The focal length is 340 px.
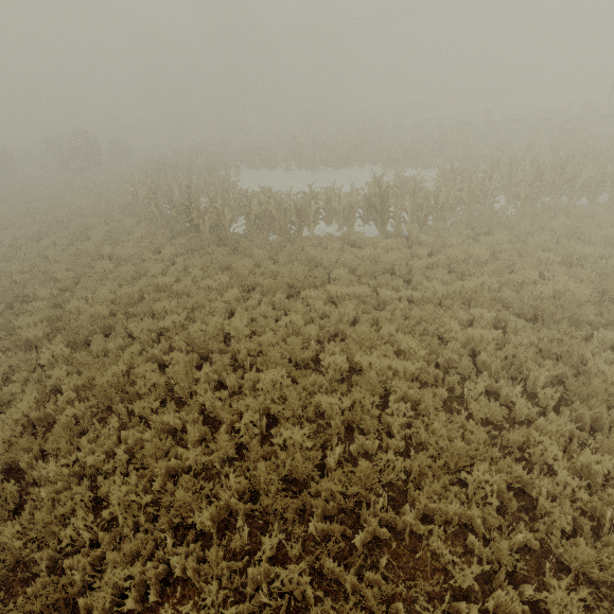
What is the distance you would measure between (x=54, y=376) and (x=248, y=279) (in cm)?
517

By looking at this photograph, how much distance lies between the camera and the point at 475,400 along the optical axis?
6179 millimetres

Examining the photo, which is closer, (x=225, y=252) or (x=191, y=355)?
(x=191, y=355)

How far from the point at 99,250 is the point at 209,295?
6.84 metres

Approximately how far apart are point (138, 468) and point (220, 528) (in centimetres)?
183

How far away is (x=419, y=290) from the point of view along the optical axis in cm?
914

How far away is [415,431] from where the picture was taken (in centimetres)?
541

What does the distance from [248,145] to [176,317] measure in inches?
1298

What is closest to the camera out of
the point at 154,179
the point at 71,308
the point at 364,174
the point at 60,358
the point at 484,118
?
the point at 60,358

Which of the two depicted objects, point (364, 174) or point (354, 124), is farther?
point (354, 124)

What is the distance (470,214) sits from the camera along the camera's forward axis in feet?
43.7

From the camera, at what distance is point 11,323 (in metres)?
8.77

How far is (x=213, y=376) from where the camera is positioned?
6714mm

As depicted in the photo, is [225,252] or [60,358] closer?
[60,358]

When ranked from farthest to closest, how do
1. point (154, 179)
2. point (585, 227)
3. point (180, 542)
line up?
point (154, 179), point (585, 227), point (180, 542)

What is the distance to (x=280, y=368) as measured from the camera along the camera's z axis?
667cm

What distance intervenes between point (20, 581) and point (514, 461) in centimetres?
679

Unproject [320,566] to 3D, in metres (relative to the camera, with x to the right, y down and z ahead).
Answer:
(0.16, 3.19, 4.24)

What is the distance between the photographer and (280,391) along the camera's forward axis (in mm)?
6385

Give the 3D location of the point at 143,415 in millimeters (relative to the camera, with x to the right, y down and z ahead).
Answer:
(-2955, 1949, 6078)
